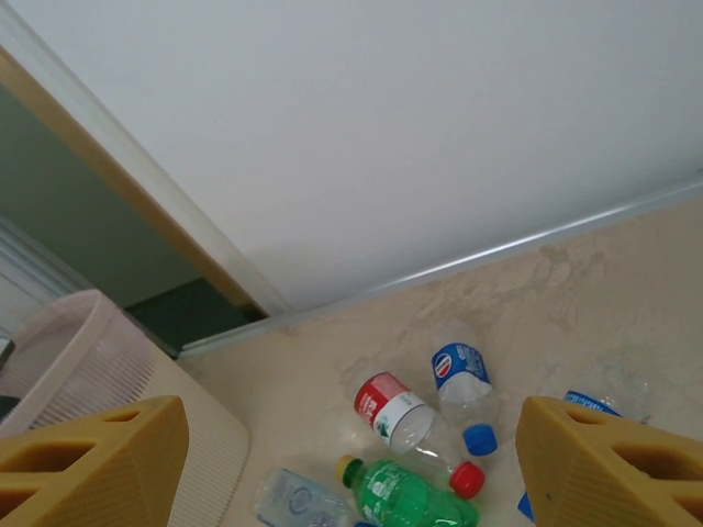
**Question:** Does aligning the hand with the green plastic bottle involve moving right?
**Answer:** yep

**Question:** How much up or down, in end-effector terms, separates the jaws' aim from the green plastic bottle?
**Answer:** 30.7 cm down

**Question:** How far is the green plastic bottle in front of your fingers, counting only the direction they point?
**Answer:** 19.0 cm

